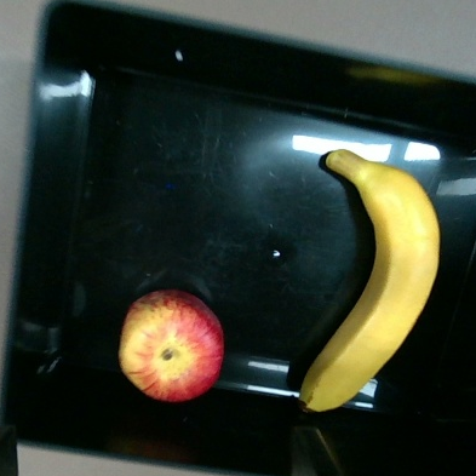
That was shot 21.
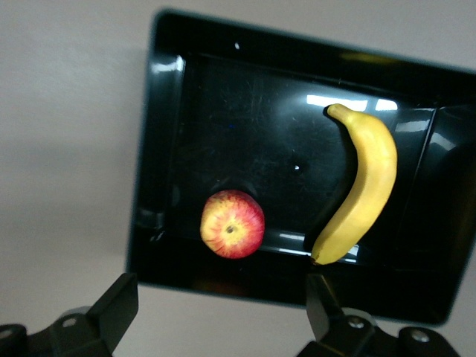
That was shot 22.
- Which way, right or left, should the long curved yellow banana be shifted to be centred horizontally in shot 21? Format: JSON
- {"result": "left"}
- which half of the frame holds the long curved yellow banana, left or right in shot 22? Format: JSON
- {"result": "right"}
